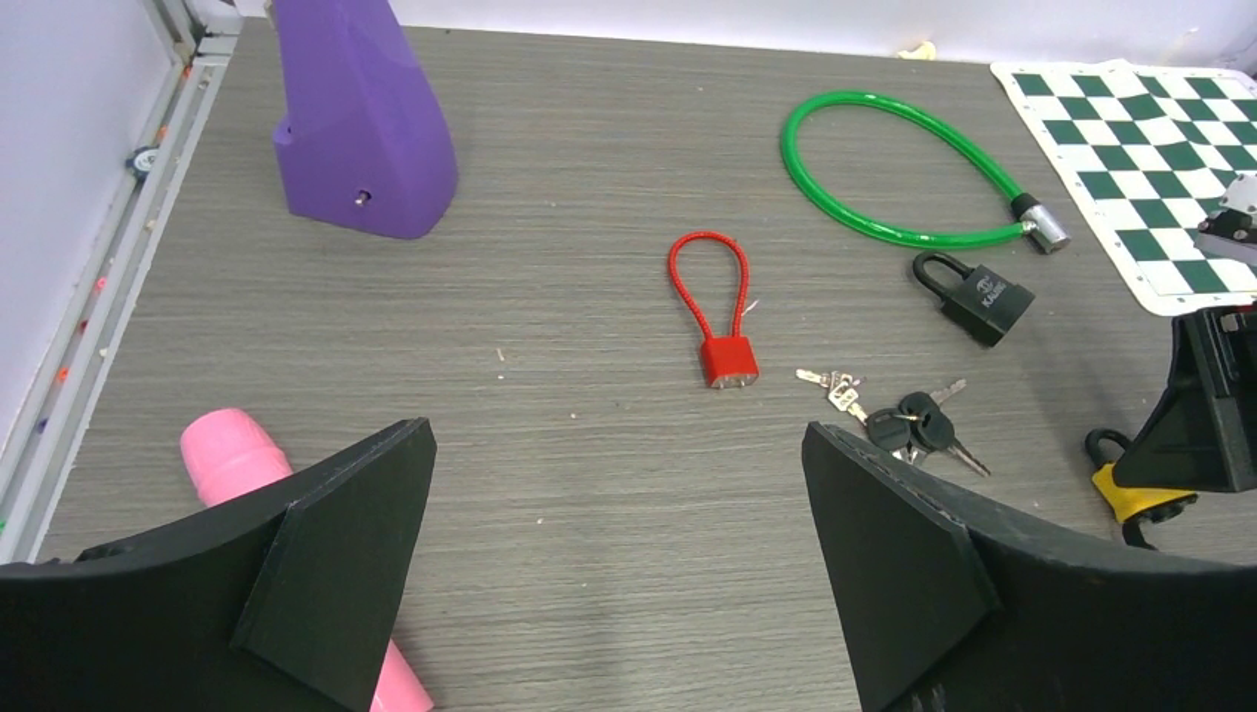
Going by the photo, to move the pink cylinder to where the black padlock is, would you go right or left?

Right

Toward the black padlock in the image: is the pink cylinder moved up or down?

Up

